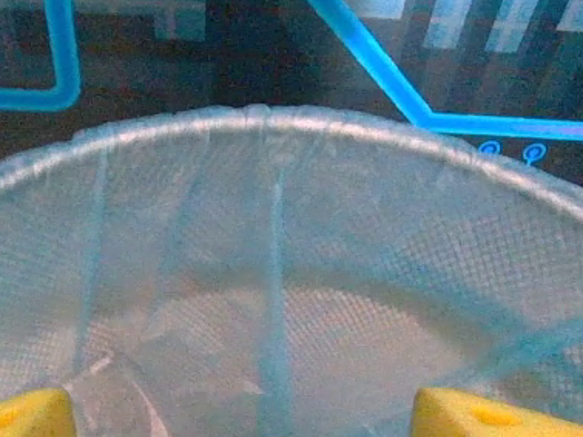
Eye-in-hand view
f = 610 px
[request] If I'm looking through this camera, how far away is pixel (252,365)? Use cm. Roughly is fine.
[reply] 30
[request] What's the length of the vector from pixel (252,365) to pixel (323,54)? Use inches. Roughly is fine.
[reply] 9
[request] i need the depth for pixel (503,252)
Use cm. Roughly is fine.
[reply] 23
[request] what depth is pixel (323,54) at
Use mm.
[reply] 416
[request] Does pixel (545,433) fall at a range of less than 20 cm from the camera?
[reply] Yes
